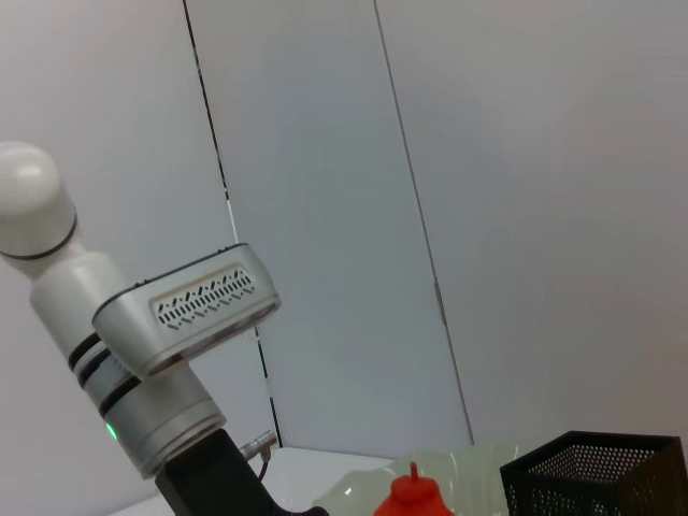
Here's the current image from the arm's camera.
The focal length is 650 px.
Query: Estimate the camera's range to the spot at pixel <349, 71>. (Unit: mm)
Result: approximately 775 millimeters
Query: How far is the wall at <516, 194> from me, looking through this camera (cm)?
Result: approximately 62.6 centimeters
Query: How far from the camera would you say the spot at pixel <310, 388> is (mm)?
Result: approximately 948 millimeters
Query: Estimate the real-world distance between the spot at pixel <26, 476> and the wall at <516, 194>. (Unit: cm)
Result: approximately 68.4 centimeters
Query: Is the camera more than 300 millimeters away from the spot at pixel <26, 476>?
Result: yes
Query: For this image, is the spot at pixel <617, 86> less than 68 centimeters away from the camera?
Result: yes
